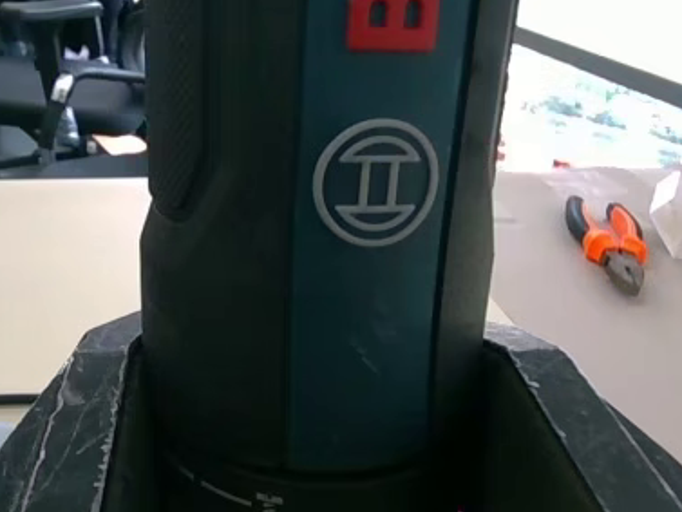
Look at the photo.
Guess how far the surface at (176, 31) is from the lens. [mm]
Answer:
Its depth is about 61 mm.
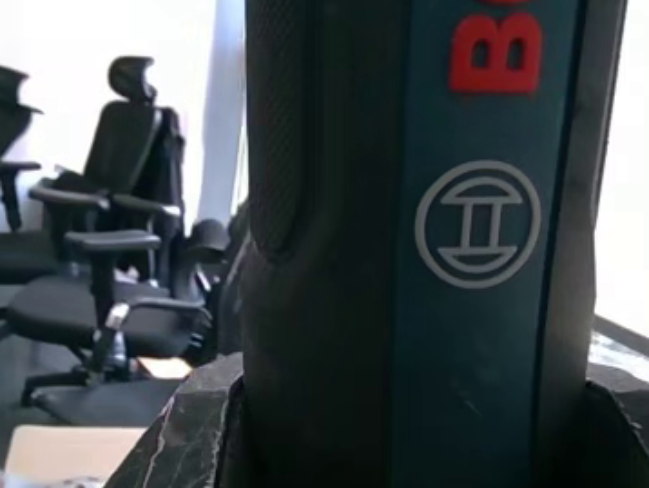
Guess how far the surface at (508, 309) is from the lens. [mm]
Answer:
Its depth is about 65 mm.
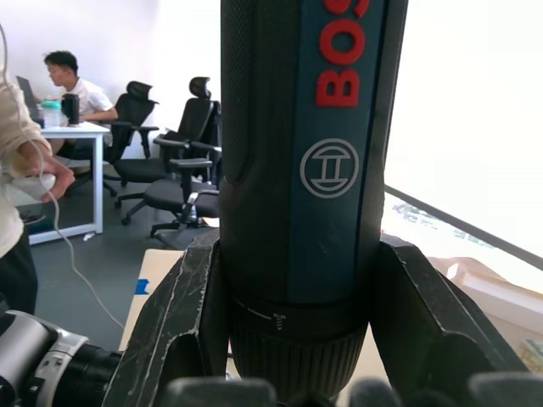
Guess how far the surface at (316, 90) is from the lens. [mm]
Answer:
Its depth is about 60 mm.
